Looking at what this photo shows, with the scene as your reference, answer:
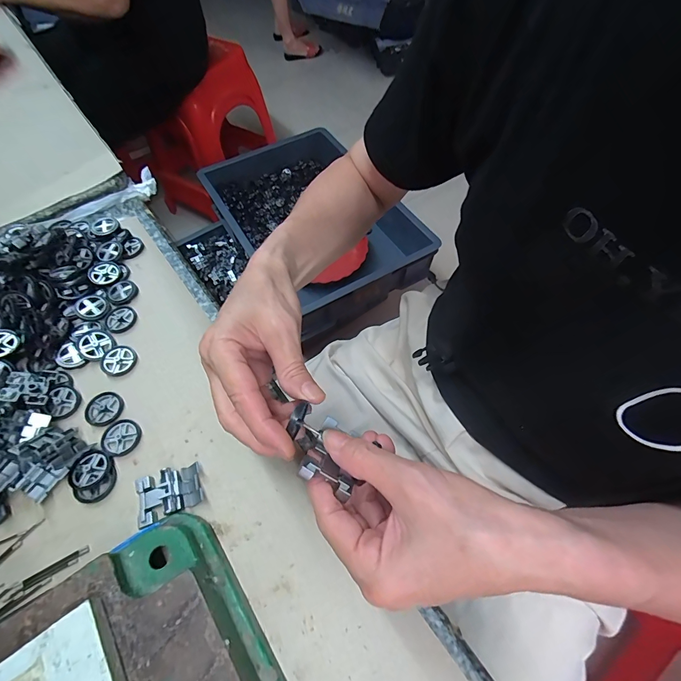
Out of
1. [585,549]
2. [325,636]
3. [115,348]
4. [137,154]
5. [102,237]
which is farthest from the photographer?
[137,154]

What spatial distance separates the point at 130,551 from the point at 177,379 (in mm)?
130

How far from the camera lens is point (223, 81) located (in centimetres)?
105.9

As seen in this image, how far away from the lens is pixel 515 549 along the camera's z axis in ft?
0.530

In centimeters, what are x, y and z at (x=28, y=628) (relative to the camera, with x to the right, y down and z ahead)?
(-16.0, 14.8, 18.8)

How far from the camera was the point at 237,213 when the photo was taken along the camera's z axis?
40.52 inches

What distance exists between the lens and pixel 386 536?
0.590ft

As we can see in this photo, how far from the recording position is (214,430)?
0.279m

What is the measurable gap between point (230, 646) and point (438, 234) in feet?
2.707

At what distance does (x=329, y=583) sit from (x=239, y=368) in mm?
146

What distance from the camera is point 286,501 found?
9.84 inches

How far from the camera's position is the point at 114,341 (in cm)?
32.0

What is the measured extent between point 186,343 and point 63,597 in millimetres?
187

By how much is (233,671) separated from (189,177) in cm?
167.5

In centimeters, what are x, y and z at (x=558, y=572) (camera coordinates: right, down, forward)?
(9.8, 10.4, 16.4)

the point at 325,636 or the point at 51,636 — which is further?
the point at 325,636

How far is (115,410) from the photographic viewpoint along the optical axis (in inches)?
11.48

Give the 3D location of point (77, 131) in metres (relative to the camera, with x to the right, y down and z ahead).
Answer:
(-0.419, -0.333, 0.581)

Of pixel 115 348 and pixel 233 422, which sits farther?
pixel 115 348

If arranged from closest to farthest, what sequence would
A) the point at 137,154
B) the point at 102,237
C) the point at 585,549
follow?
the point at 585,549
the point at 102,237
the point at 137,154

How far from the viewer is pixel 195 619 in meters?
0.187

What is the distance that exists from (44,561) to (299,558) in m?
0.167

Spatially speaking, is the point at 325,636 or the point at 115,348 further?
the point at 115,348
